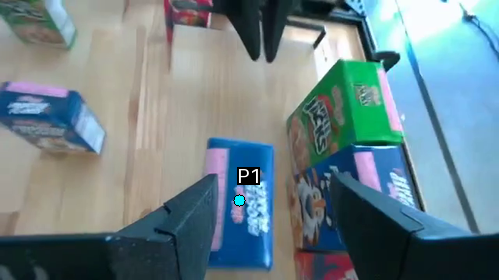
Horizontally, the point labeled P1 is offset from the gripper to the left.
